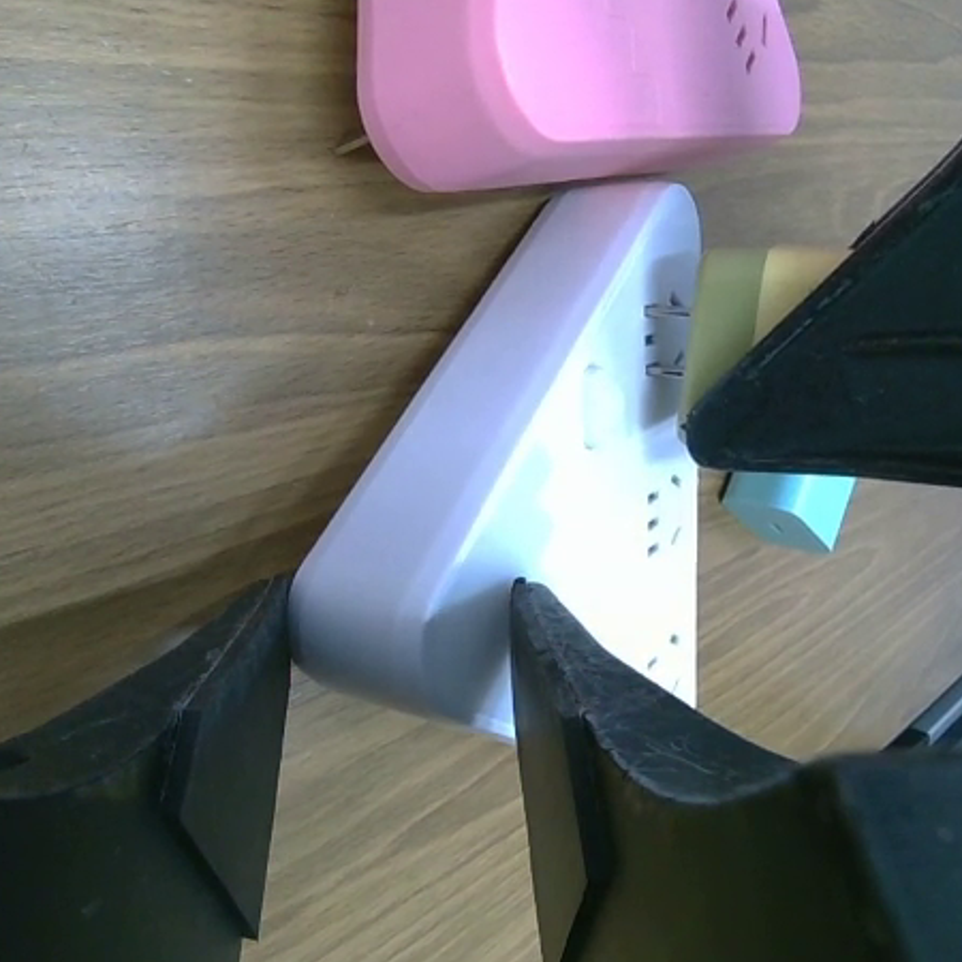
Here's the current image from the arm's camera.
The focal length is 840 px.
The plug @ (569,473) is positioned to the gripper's right.
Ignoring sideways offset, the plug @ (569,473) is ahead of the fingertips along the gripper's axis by 2.8 cm.
